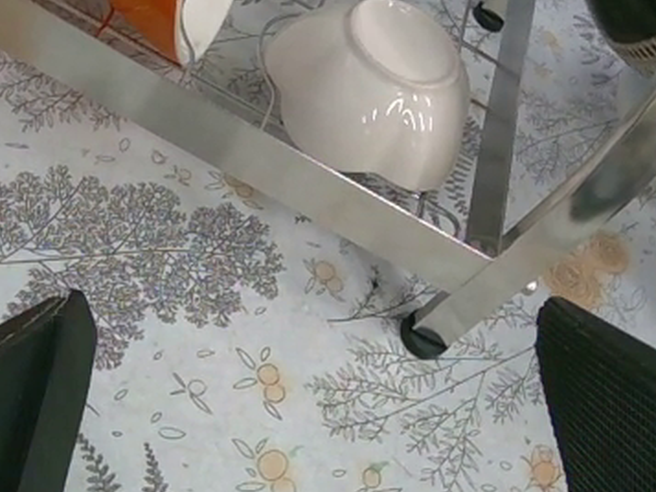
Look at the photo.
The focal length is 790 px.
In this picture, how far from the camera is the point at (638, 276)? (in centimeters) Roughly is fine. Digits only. 47
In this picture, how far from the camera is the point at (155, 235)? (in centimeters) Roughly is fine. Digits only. 33
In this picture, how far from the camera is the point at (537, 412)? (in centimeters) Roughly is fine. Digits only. 38
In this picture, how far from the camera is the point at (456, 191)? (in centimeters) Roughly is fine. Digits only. 43
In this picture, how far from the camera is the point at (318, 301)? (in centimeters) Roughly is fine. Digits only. 35
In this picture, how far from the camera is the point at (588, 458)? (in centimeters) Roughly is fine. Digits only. 12
